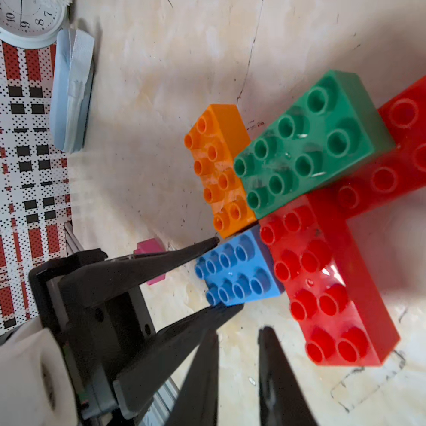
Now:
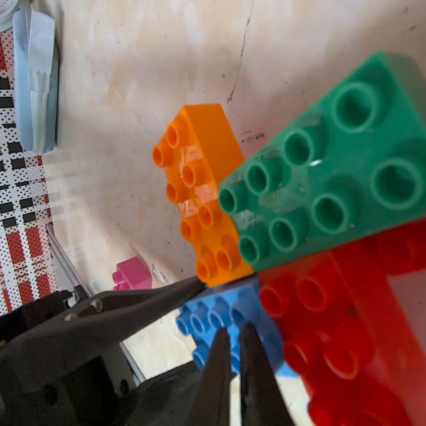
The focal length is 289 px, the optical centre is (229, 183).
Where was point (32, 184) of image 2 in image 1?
[55, 184]
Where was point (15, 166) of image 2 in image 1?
[41, 167]
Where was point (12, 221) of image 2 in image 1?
[35, 218]
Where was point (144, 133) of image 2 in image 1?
[168, 129]
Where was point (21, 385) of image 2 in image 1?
[80, 295]
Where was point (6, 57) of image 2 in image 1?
[41, 69]
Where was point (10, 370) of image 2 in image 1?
[72, 284]
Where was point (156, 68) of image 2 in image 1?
[181, 76]
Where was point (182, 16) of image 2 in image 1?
[205, 36]
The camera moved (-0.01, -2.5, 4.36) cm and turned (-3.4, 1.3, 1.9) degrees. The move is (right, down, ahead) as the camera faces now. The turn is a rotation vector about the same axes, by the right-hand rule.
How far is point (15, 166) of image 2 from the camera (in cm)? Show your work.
In image 1: (41, 167)
Lens distortion: small
With the camera's turn undone = (41, 167) rotated by (3.4, -1.3, -1.9) degrees = (30, 156)
Disparity in x = 30 - 15 = 15 px
Pixels from centre = 30 - 229 = -199 px
Depth = (focal length * move right - pixels from centre * move ahead) / disparity = (289 * (-0.01) - (-199) * 4.36) / 15 = (-2.89 - (-867.64)) / 15 = 864.75 / 15 = 57.6 cm
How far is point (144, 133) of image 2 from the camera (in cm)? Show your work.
In image 1: (168, 129)
Lens distortion: small
With the camera's turn undone = (168, 129) rotated by (3.4, -1.3, -1.9) degrees = (158, 113)
Disparity in y = 113 - 133 = -20 px
Pixels from centre = 113 - 183 = -70 px
Depth = (focal length * move down - pixels from centre * move ahead) / disparity = (289 * (-2.5) - (-70) * 4.36) / (-20) = (-722.5 - (-305.2)) / (-20) = -417.3 / (-20) = 20.9 cm
